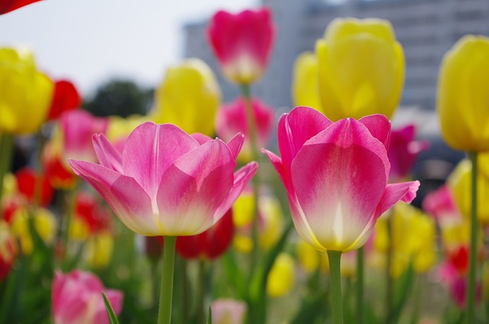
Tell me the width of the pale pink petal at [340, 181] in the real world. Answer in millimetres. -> 43 mm
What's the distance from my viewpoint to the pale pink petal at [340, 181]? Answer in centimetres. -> 40.0 cm
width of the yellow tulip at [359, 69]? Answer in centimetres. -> 5.3 cm
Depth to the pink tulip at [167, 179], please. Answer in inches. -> 15.8 in
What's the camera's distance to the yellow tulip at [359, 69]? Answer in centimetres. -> 54.1 cm
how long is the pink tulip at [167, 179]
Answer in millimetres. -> 81 mm
